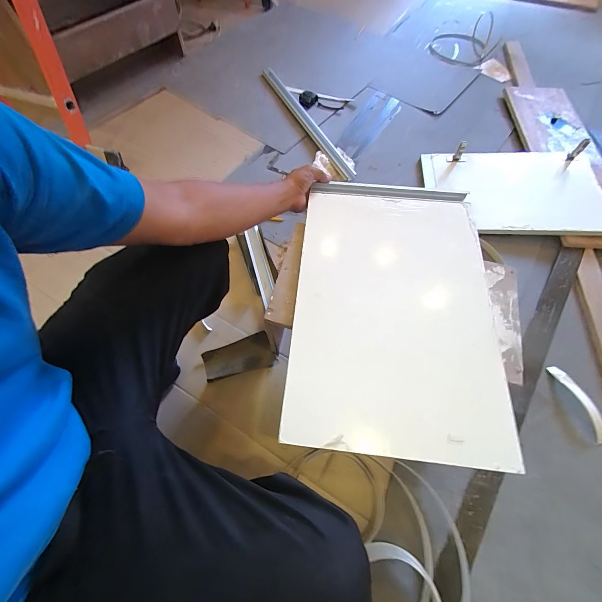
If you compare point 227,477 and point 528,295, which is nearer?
point 227,477

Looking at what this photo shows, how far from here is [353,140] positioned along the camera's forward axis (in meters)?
1.082

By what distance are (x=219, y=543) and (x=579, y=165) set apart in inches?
54.05

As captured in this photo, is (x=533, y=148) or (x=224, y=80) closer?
(x=533, y=148)

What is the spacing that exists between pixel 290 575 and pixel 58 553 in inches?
9.08

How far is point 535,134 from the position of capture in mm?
1097

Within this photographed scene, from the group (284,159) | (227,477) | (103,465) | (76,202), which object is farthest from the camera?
(284,159)

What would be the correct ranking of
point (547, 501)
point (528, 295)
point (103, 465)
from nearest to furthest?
point (103, 465) < point (547, 501) < point (528, 295)

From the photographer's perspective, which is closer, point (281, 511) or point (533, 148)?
point (281, 511)

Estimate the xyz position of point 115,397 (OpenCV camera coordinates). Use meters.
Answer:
(-0.244, 0.125, 0.372)

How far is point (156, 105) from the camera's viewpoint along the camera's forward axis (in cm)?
119.2

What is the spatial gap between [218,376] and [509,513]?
2.290 feet

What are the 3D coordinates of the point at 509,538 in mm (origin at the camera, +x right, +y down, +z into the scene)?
(417, 477, 592)

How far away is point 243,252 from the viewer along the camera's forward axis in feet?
2.839

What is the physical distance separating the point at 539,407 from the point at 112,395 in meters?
0.876

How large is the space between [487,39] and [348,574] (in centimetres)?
198.4

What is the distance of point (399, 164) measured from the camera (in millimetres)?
1040

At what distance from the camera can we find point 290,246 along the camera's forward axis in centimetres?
59.9

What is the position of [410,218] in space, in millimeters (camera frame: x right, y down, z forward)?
(228, -174, 601)

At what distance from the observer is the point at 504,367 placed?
488 millimetres

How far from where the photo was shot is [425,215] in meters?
0.602

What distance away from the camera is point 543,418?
681 mm

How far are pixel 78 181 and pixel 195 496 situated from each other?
1.146 feet
